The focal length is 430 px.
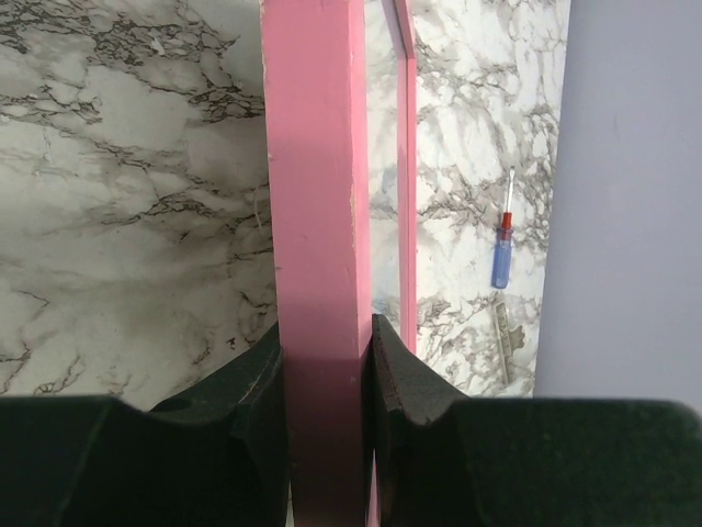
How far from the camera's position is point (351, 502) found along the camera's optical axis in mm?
113

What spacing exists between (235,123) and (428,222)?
0.798ft

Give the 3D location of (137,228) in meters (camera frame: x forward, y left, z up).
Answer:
(0.256, 0.130, 0.024)

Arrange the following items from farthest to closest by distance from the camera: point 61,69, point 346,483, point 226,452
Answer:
1. point 61,69
2. point 346,483
3. point 226,452

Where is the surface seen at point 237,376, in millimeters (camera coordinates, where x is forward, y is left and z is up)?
(90, 25, -23)

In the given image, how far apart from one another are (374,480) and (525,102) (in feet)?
2.017

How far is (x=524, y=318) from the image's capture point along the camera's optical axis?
0.678m

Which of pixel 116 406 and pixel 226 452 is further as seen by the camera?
pixel 226 452

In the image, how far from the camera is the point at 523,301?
0.673m

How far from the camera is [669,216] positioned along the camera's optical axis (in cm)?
62.9

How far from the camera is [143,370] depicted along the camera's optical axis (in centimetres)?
26.8

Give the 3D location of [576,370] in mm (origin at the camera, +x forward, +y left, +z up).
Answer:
(725, -376, -172)

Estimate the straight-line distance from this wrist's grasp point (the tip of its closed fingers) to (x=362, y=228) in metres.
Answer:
0.050

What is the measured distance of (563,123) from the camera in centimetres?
72.3

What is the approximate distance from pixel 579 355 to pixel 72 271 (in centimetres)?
73.7

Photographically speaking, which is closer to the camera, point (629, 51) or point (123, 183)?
point (123, 183)

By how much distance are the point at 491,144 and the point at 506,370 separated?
332mm

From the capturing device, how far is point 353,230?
0.328 feet

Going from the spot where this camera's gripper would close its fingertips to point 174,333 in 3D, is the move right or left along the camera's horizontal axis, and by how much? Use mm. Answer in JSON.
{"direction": "left", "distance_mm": 111}

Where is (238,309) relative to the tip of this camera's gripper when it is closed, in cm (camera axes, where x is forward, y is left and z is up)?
(16.3, 7.8, -1.0)

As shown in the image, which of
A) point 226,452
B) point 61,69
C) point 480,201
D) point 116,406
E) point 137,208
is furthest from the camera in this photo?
point 480,201

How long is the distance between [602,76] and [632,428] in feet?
2.683

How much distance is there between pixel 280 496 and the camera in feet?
0.329

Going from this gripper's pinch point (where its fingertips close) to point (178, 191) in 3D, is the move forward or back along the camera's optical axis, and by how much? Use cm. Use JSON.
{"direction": "forward", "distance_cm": 12.2}

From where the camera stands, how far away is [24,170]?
0.215 metres

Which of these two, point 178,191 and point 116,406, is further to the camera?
point 178,191

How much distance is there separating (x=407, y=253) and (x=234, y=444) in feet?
1.167
